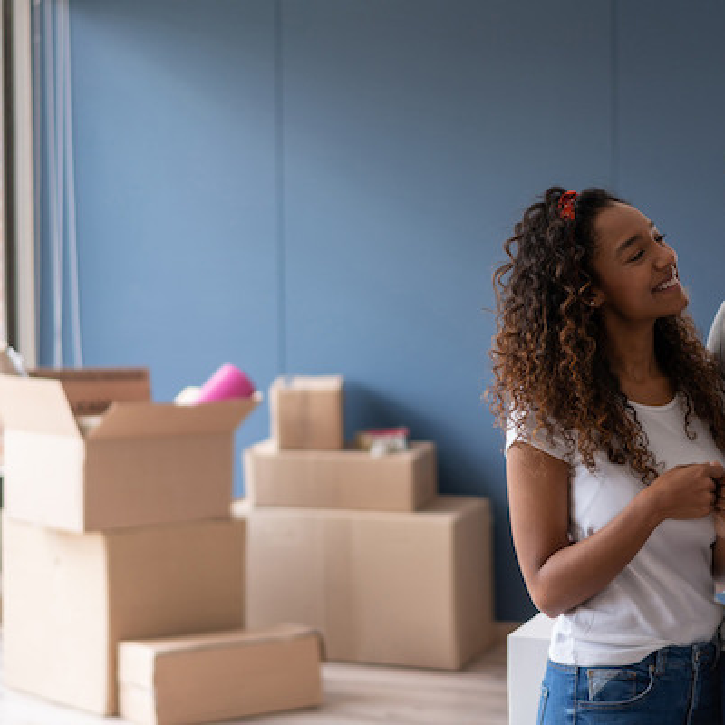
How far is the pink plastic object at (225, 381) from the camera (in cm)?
393.2
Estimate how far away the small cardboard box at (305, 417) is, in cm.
432.0
